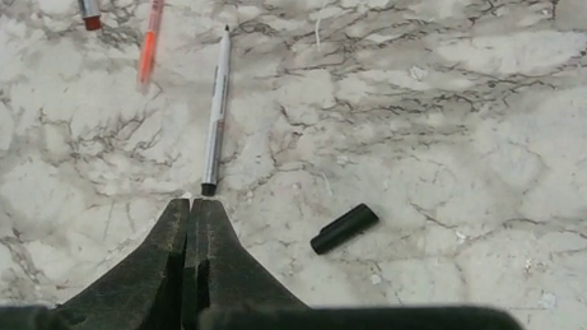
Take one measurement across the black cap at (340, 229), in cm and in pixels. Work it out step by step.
True span ≈ 4.1 cm
Edges: (312, 248), (372, 210)
Span in the image = sqrt((372 - 312)^2 + (248 - 210)^2) = 71 px
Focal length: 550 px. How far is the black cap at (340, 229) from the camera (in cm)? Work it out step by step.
Depth = focal length * true span / span in the image = 550 * 4.1 / 71 = 31.8 cm
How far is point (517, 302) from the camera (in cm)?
26.0
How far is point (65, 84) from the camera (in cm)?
53.3
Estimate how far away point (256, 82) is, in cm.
39.7
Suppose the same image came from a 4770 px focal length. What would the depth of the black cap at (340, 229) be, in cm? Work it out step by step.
Depth = focal length * true span / span in the image = 4770 * 4.1 / 71 = 275.5 cm
